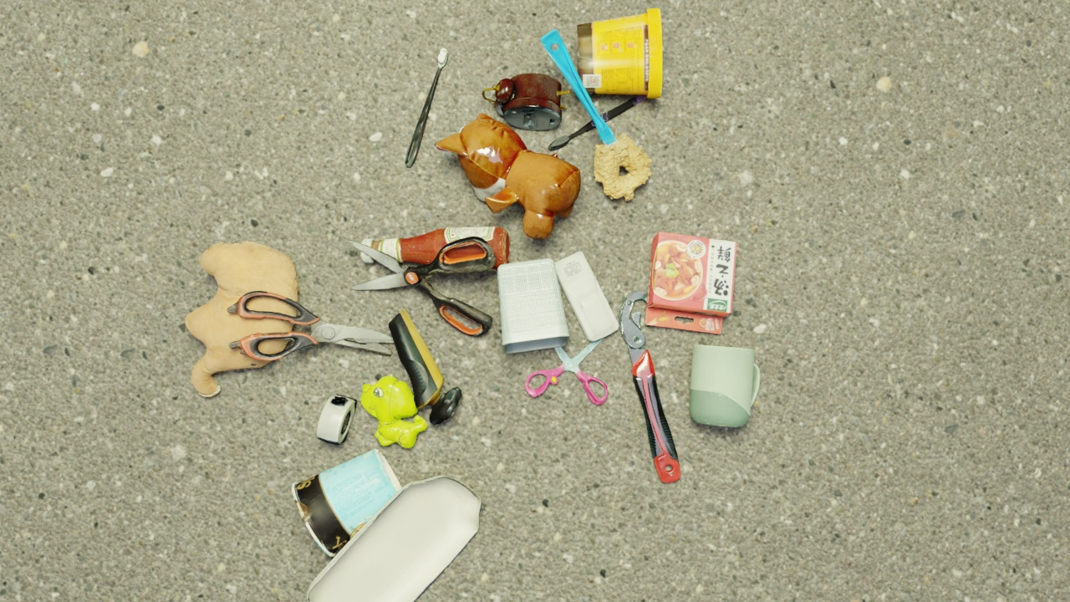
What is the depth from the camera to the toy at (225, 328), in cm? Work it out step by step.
Edges: (251, 241), (212, 396)
Physical size across the line of sight ≈ 21.9 cm
Apparent size = √((251 − 212)² + (396 − 241)²) = 160 px
Focal length ≈ 770 px
Distance = focal length × physical size ÷ apparent size = 770 × 21.9 ÷ 160 = 105.4 cm
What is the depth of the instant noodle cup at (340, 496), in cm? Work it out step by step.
Edges: (304, 523), (396, 477)
Physical size across the line of sight ≈ 13.8 cm
Apparent size = √((396 − 304)² + (523 − 477)²) = 103 px
Distance = focal length × physical size ÷ apparent size = 770 × 13.8 ÷ 103 = 103.2 cm
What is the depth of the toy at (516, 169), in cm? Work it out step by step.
Edges: (451, 134), (568, 216)
Physical size across the line of sight ≈ 19.7 cm
Apparent size = √((568 − 451)² + (216 − 134)²) = 143 px
Distance = focal length × physical size ÷ apparent size = 770 × 19.7 ÷ 143 = 106.1 cm
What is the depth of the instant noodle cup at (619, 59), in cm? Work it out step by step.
Edges: (650, 8), (650, 98)
Physical size across the line of sight ≈ 12.5 cm
Apparent size = 98 − 8 = 90 px
Distance = focal length × physical size ÷ apparent size = 770 × 12.5 ÷ 90 = 106.9 cm
